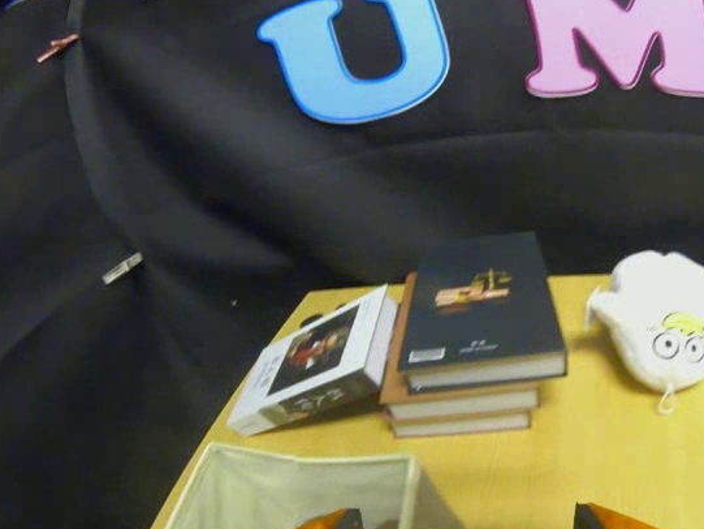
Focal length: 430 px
Input: Which one is closer up, the white book at (314, 362) or the white plush toy at (669, 322)? Tell me briefly.
Output: Closer: the white plush toy
Input: Which one is closer up, the surface at (267, 456) or the surface at (433, 447)? Tell me briefly.
Output: Closer: the surface at (267, 456)
Input: Which one is closer up, the surface at (573, 215) or the surface at (471, 371)? Tell me briefly.
Output: Closer: the surface at (471, 371)
